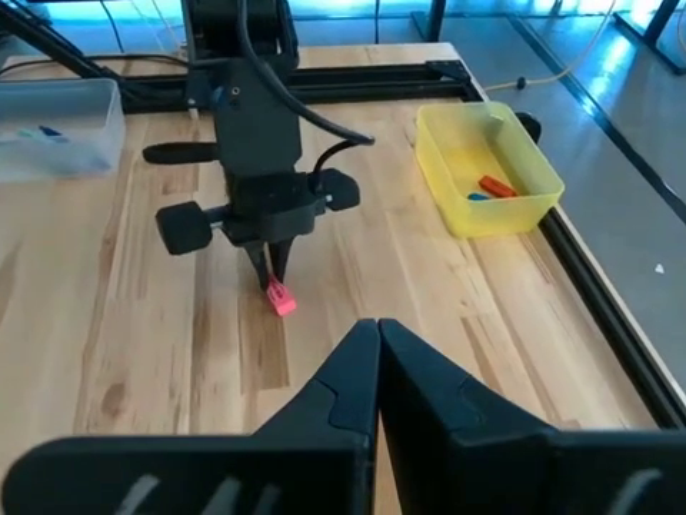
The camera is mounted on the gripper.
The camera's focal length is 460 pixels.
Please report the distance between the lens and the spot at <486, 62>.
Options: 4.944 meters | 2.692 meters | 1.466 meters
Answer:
2.692 meters
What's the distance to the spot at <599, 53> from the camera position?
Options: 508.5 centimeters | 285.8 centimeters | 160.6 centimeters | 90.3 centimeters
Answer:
285.8 centimeters
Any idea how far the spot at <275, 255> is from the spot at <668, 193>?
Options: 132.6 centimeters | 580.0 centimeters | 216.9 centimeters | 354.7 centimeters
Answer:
216.9 centimeters
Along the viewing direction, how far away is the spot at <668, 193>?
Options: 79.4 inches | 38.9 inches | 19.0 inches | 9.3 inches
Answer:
79.4 inches
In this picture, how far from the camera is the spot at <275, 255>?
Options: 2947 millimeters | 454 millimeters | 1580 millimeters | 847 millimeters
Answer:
454 millimeters
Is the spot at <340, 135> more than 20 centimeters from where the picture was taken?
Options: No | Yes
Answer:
Yes
